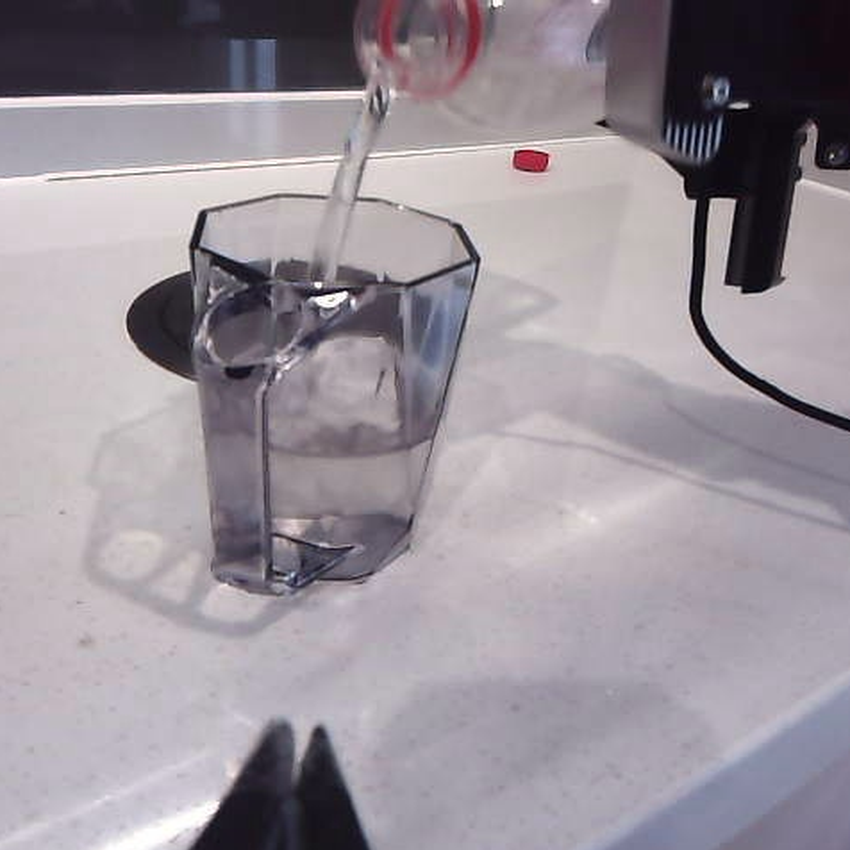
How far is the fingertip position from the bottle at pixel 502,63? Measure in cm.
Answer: roughly 19.9 centimeters
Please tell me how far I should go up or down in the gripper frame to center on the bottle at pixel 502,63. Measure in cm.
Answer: up 5.9 centimeters
